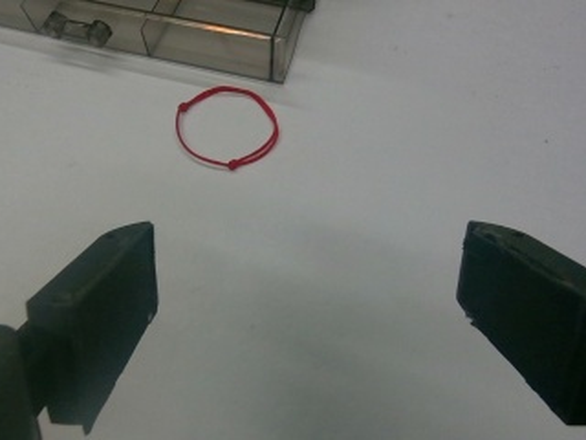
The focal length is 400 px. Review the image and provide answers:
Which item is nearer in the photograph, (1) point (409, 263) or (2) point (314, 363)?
(2) point (314, 363)

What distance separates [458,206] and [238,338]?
0.12 m

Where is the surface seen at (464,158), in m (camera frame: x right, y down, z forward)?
(0.085, -0.031, 0.203)

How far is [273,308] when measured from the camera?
0.16m

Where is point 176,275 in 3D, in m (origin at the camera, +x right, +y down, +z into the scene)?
(-0.048, 0.023, 0.163)

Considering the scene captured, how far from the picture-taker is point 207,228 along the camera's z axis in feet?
0.57

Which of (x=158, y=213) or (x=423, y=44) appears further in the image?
(x=423, y=44)

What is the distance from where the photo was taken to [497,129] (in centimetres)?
21.5

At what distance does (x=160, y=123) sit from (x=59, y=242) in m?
0.08

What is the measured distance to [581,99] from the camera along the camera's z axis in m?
0.23

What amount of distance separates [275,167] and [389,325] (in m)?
0.09

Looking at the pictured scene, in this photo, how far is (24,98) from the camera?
0.664 ft

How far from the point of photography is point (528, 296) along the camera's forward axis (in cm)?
7.7

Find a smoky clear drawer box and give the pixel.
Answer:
[158,22]

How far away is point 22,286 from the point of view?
156 mm

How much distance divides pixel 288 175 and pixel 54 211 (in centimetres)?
10.8

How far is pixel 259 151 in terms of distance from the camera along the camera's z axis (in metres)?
0.20

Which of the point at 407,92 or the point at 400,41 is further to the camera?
the point at 400,41
